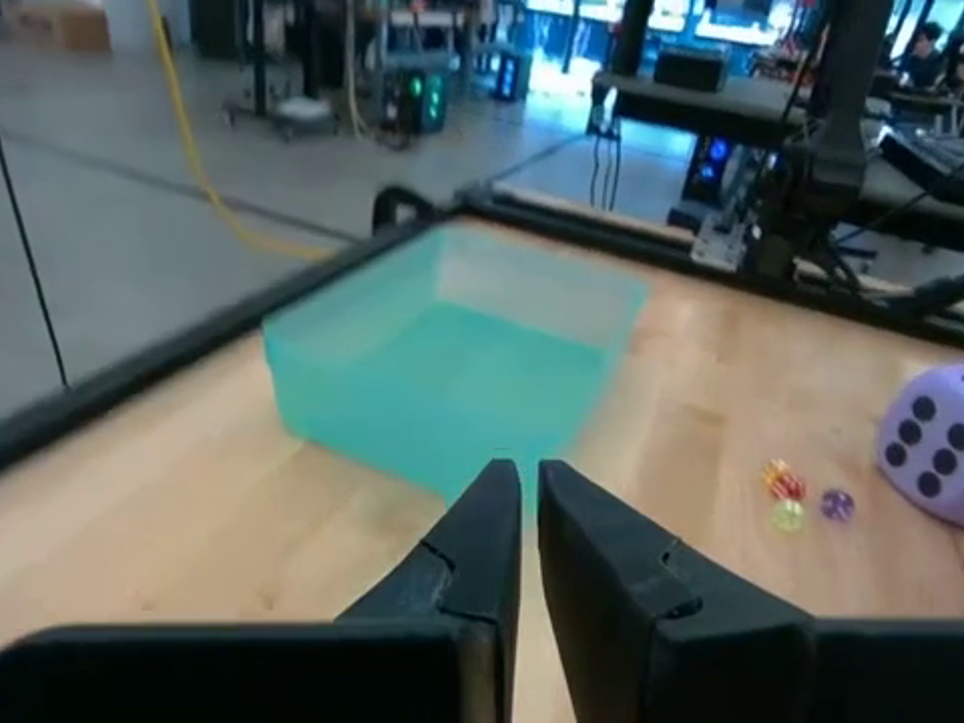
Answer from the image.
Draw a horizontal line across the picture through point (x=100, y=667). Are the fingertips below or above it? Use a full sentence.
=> The fingertips appear above point (x=100, y=667) in the picture.
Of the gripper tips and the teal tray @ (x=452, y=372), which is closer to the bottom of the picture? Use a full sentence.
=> The gripper tips are nearer the bottom of the picture than the teal tray @ (x=452, y=372).
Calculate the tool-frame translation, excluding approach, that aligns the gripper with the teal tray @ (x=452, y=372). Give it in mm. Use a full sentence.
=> Move the gripper 22 mm to the left and 112 mm down.
